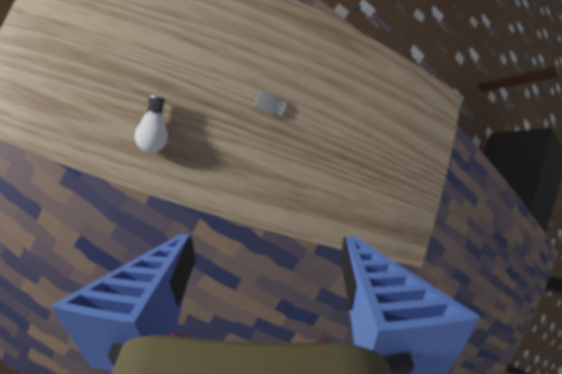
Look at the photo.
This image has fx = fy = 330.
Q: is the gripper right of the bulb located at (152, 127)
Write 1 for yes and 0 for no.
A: 1
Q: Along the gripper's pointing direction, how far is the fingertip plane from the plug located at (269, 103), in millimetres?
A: 218 millimetres
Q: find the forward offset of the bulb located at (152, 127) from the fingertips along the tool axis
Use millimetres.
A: 155 millimetres
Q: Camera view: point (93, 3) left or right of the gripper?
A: Left
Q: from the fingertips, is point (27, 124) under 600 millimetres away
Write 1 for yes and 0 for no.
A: 1
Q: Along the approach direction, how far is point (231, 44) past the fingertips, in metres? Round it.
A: 0.24 metres
